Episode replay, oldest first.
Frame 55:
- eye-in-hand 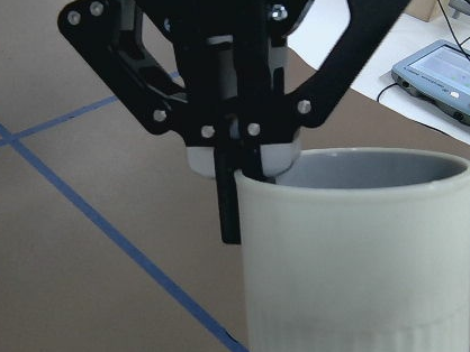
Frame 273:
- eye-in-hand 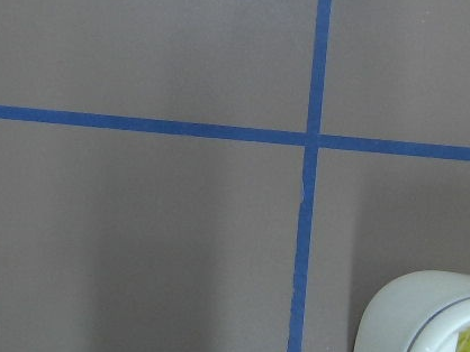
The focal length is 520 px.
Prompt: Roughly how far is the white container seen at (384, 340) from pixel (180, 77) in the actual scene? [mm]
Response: I'd say 228 millimetres.

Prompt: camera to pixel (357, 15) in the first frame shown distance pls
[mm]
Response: It's about 155 millimetres away.

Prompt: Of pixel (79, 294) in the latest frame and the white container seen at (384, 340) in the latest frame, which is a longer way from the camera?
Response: Pixel (79, 294) in the latest frame is more distant.

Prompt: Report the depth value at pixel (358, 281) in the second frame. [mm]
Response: Close to 380 millimetres.

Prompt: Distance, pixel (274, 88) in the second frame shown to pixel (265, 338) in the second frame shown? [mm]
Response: Approximately 183 millimetres.

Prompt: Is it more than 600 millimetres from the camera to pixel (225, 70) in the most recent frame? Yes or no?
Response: no

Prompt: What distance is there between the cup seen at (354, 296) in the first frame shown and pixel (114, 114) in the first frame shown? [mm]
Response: 471 millimetres

